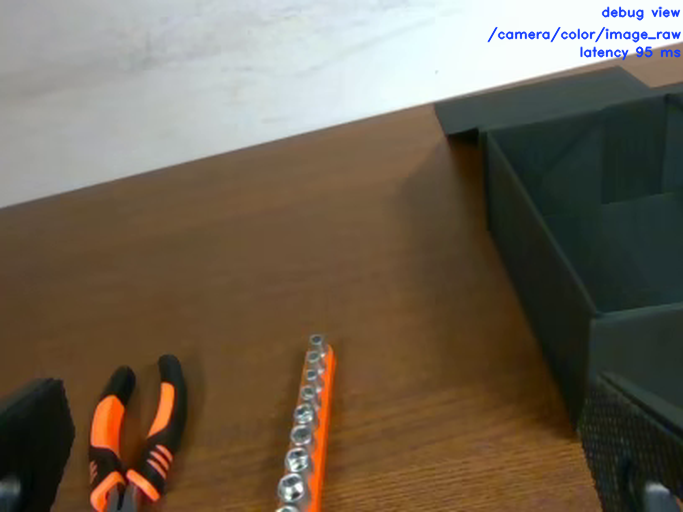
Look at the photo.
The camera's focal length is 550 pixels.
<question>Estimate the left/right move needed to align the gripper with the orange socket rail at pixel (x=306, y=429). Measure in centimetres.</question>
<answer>left by 1.0</answer>
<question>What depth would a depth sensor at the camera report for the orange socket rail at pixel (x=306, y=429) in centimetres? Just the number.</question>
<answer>26.9</answer>
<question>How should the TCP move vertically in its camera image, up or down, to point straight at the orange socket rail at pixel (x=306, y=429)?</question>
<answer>down</answer>
